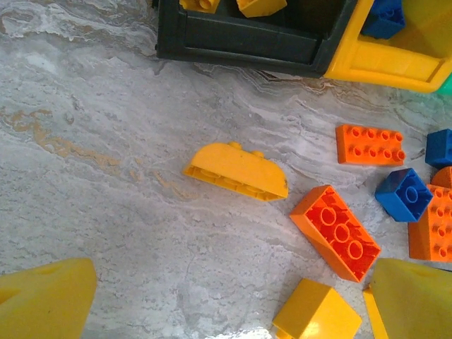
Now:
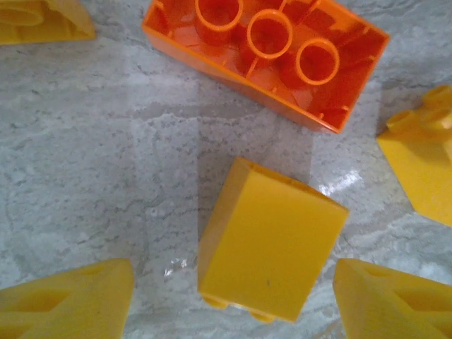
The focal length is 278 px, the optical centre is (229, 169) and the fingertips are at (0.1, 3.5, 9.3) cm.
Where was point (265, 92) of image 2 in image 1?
[337, 255]
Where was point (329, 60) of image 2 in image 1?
[359, 251]
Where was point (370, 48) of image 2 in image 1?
[374, 251]
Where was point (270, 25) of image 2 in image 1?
[341, 229]
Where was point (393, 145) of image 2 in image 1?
[370, 296]
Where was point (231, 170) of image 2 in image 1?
[300, 284]
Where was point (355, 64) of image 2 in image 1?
[368, 255]
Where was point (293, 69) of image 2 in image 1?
[346, 249]
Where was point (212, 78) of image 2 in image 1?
[304, 237]
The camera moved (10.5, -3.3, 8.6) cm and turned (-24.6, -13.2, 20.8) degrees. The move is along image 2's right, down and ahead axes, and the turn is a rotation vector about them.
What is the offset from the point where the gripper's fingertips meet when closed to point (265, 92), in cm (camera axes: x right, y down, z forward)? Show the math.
Same point in image 1: (337, 255)
Lens distortion: small
Without the rotation = (337, 255) rotated by (24.6, 13.2, -20.8) degrees = (422, 76)
Parallax in x = 422 - 265 = 157 px
Pixels from centre = 422 - 229 = 193 px
Depth = (focal length · move right - pixels from centre · move ahead) / parallax = (278 · 10.5 - 193 · 8.6) / 157 = (2919 - 1659.8) / 157 = 1259.2 / 157 = 8.0 cm
Right of the camera = (x - centre x) · depth / focal length = (265 - 229) · 8.0 / 278 = 1.0 cm
Down from the camera = (y - centre y) · depth / focal length = (92 - 169) · 8.0 / 278 = -2.2 cm
From the fingertips = (right, down, depth) - fingertips = (1.0, -2.2, 8.0) - (0.1, 3.5, 9.3) = (0.9, -5.7, -1.3) cm
Between the fingers? no
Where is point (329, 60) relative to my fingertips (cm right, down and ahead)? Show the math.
Same point in image 1: (359, 251)
Lens distortion: small
Without the rotation = (359, 251) rotated by (24.6, 13.2, -20.8) degrees = (450, 61)
Parallax in x = 450 - 329 = 121 px
Pixels from centre = 450 - 229 = 221 px
Depth = (focal length · move right - pixels from centre · move ahead) / parallax = (278 · 10.5 - 221 · 8.6) / 121 = (2919 - 1900.6) / 121 = 1018.4 / 121 = 8.4 cm
Right of the camera = (x - centre x) · depth / focal length = (329 - 229) · 8.4 / 278 = 3.0 cm
Down from the camera = (y - centre y) · depth / focal length = (60 - 169) · 8.4 / 278 = -3.3 cm
From the fingertips = (right, down, depth) - fingertips = (3.0, -3.3, 8.4) - (0.1, 3.5, 9.3) = (2.9, -6.8, -0.9) cm
Between the fingers? no
